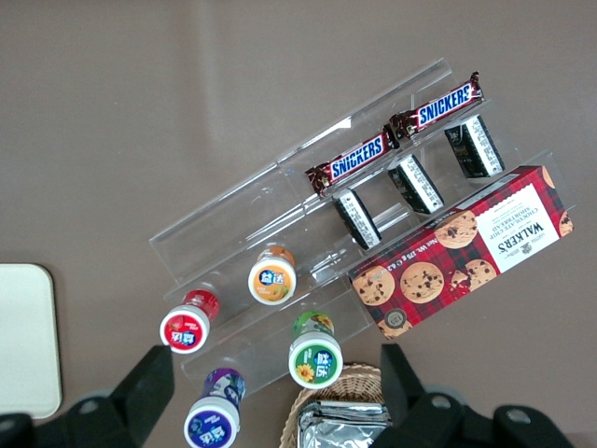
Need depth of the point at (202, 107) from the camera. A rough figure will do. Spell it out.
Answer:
twenty-two inches
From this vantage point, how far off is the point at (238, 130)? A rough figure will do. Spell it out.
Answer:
twenty-two inches
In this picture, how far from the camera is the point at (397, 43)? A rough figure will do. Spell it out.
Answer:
twenty-two inches
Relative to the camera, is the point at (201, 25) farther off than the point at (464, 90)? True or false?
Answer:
true
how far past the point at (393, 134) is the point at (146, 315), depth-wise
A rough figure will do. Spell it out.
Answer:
five inches
